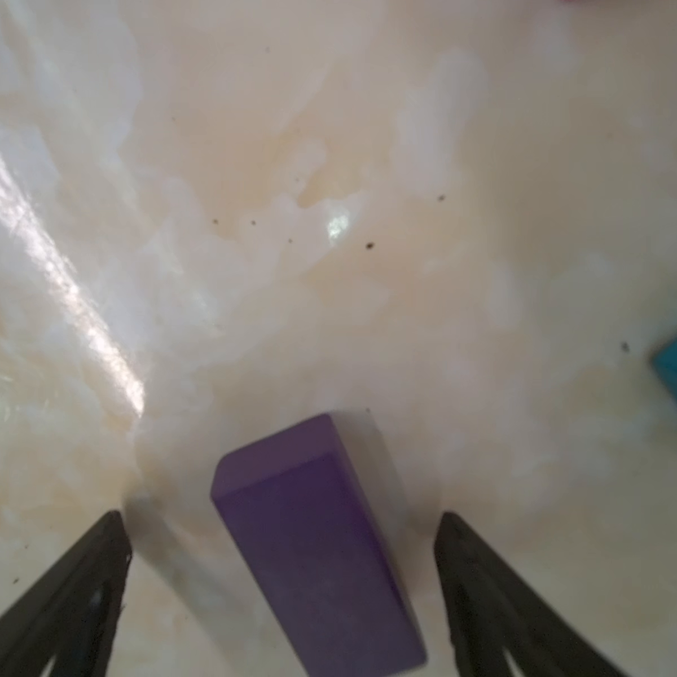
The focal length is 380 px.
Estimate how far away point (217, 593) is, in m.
0.106
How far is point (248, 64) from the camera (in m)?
0.076
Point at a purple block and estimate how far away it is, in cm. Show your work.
Pixel: (288, 499)
Edges: (259, 586), (379, 536)
Span in pixels = √((379 − 259)² + (586 − 536)²) = 130 px
Actual span ≈ 3.0 cm
Depth = focal length × actual span / span in pixels = 380 × 3.0 / 130 = 8.8 cm
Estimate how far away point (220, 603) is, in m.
0.107
